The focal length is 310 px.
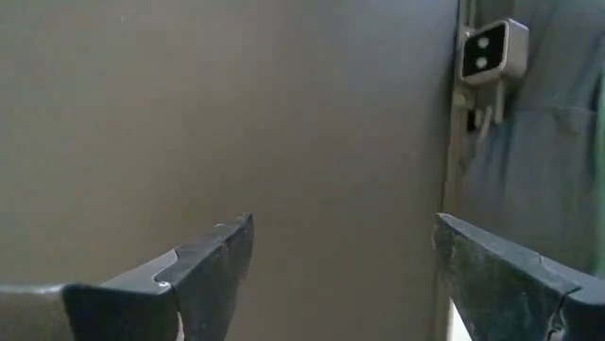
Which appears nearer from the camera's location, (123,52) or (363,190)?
(123,52)

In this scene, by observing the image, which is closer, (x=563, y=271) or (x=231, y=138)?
(x=563, y=271)

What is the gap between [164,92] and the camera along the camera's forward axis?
206mm

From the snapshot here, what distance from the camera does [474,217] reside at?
30.4 centimetres

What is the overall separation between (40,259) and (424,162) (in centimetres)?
29.7

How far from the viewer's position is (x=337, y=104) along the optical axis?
0.253m

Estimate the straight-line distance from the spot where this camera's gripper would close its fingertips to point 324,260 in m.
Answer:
0.149

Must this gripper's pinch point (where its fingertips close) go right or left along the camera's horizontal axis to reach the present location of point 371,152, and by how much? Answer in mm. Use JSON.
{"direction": "right", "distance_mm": 47}

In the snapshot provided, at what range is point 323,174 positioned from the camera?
24.8cm

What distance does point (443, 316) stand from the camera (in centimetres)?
29.2

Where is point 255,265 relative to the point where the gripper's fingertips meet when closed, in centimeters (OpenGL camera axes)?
(-4.7, -4.9, -11.9)

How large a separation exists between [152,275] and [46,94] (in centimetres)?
18.6

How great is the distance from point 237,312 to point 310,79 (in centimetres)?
18.6

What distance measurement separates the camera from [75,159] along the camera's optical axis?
188mm

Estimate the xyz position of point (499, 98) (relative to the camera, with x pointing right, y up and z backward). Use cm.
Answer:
(18.2, 7.0, -28.3)

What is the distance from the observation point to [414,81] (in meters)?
0.281

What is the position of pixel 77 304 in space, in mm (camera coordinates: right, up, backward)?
(-31, -18, -41)

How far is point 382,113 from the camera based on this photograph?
268 mm

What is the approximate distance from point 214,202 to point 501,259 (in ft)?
0.608

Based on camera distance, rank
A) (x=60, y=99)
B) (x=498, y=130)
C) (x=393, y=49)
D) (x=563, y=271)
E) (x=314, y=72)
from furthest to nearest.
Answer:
(x=498, y=130)
(x=393, y=49)
(x=314, y=72)
(x=60, y=99)
(x=563, y=271)

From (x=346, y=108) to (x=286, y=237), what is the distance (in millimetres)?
116

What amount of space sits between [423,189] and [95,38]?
280mm

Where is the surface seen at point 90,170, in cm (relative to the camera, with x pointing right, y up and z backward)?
(-13.6, 0.2, -19.1)

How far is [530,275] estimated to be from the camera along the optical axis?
6.2 centimetres

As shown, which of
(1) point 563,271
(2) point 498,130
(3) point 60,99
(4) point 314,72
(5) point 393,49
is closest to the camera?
(1) point 563,271

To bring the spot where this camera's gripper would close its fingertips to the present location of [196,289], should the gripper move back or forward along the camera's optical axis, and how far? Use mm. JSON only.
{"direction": "back", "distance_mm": 37}

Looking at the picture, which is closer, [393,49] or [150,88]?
[150,88]
